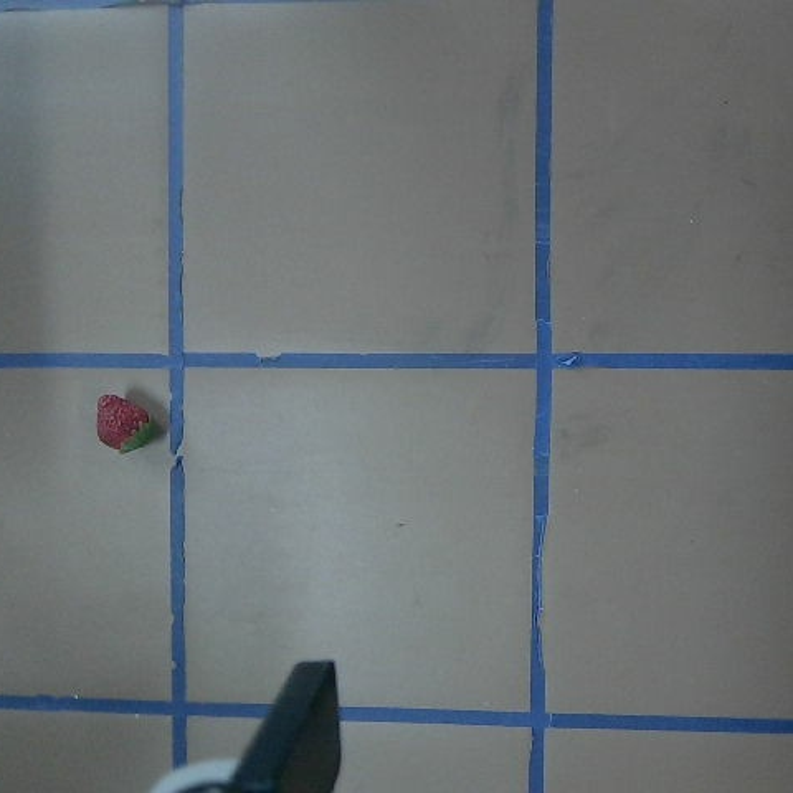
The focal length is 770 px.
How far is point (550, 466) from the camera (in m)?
0.50
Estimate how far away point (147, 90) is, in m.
0.51
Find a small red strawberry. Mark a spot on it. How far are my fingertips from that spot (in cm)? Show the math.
Where the fingertips would meet: at (566, 675), depth: about 16.0 cm
Small red strawberry: at (126, 425), depth: about 48.7 cm
Forward = object depth - fingertip depth = 48.7 - 16.0 = 32.7 cm
Right of the fingertips: about -25.5 cm
Down from the fingertips: about -4.1 cm
Straight-line distance = sqrt(forward^2 + right^2 + down^2) = sqrt(32.7^2 + (-25.5)^2 + (-4.1)^2) = 41.7 cm
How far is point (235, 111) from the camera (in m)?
0.50
